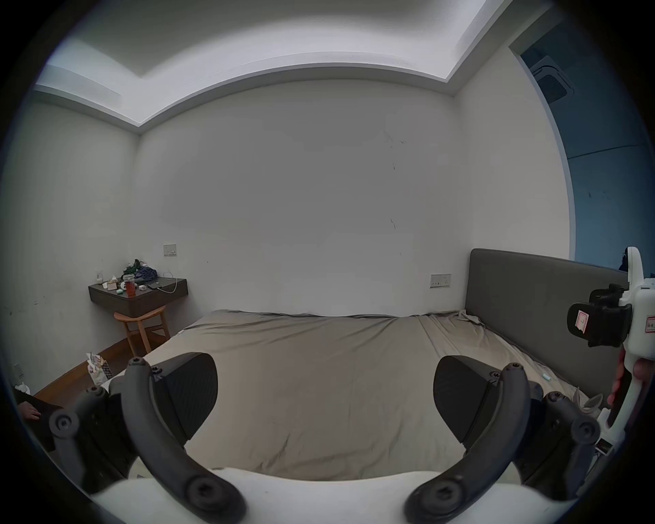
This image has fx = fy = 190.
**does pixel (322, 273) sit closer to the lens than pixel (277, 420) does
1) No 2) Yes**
1)

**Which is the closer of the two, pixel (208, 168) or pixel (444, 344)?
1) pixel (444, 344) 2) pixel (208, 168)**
1)

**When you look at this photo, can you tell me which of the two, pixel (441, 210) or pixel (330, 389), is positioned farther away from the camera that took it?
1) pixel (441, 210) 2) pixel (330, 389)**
1)

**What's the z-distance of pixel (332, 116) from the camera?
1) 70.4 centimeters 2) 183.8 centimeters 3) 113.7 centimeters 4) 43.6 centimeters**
3)

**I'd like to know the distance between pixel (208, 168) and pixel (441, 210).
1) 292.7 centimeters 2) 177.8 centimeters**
2)

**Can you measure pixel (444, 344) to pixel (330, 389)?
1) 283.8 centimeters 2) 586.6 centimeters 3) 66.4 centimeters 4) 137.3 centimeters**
3)

